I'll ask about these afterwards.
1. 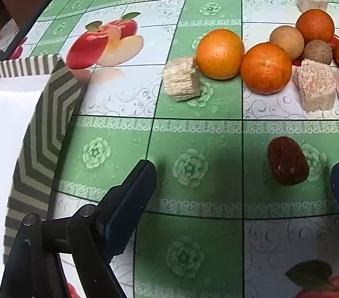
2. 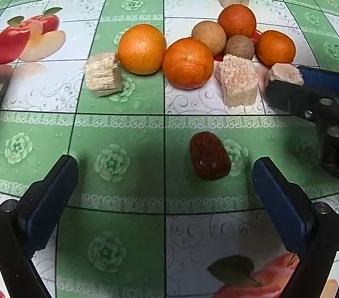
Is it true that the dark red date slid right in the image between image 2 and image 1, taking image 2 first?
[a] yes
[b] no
[a]
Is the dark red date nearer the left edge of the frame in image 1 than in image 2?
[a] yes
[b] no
[b]
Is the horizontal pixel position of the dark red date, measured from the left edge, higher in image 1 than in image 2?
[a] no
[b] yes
[b]
